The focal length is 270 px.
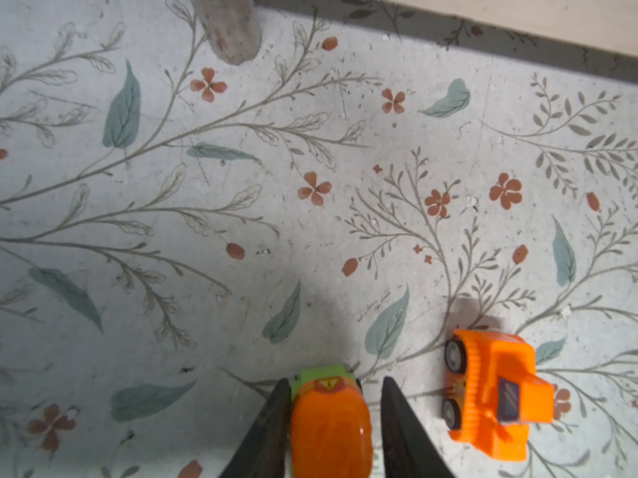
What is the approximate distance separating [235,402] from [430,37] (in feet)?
0.589

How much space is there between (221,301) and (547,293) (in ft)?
0.497

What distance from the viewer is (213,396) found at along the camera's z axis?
113 mm

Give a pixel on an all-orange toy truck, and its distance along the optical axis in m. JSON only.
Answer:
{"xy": [496, 399], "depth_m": 0.098}

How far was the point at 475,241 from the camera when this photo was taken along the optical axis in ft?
0.407

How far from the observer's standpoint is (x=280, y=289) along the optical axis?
0.384 feet

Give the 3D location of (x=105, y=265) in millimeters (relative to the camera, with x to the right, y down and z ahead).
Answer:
(-85, 10, 114)

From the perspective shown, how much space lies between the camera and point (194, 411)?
112mm

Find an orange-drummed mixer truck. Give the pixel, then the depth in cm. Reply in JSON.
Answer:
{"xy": [331, 432], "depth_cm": 7.9}

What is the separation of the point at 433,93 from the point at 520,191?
0.203 feet

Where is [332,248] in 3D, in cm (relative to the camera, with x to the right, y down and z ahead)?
(0.6, 0.4, 12.0)

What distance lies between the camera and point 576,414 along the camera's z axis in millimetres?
121

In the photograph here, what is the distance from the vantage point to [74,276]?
0.113 metres

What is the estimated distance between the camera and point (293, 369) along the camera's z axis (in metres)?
0.115

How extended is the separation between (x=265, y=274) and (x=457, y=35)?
0.468 ft

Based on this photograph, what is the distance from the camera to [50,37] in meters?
0.119
